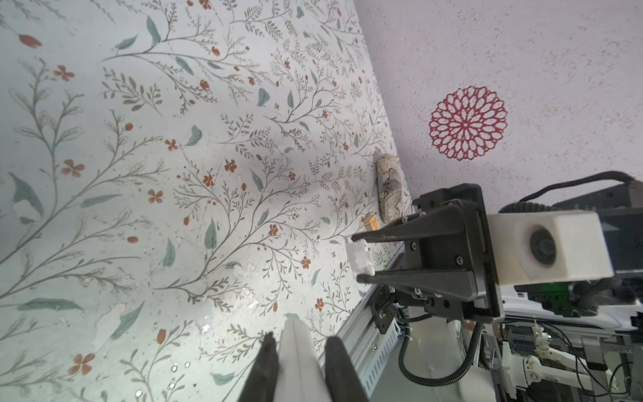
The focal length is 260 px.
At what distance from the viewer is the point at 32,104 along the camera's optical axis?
7.12 inches

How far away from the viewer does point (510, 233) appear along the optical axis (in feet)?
0.609

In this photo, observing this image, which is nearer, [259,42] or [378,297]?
[259,42]

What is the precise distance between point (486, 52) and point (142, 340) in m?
0.800

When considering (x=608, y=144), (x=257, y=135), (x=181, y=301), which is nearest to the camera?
(x=181, y=301)

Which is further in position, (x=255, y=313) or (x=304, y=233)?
(x=304, y=233)

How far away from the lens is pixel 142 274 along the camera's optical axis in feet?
0.710

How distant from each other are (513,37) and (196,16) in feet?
2.125

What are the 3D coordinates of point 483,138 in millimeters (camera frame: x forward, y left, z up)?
(672, -403, 146)

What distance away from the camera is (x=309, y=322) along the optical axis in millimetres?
358

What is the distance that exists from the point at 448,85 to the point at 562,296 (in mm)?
558

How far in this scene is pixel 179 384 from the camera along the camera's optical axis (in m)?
0.223

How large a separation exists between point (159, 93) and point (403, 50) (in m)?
0.652

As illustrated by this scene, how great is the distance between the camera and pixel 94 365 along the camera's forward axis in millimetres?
182

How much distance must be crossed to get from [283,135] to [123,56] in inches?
8.00

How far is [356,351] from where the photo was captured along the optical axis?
1.398 feet

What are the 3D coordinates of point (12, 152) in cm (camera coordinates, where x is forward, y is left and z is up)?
(16.8, 22.2, 3.3)

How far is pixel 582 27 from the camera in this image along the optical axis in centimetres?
53.7

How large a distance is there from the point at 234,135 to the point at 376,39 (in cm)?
59.7

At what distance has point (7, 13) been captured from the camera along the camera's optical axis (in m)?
0.179

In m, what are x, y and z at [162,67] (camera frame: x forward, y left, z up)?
(0.264, 0.170, 0.133)

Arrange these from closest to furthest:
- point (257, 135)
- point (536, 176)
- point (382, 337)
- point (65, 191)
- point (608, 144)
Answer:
point (65, 191) → point (257, 135) → point (382, 337) → point (608, 144) → point (536, 176)
